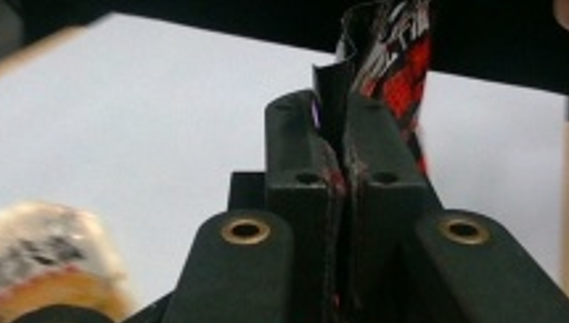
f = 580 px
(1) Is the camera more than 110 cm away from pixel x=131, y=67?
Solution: No
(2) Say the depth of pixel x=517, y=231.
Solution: Looks like 37.6 cm.
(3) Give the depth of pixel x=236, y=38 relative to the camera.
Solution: I'd say 62.5 cm.
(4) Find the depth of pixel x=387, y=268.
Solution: 8.2 cm.
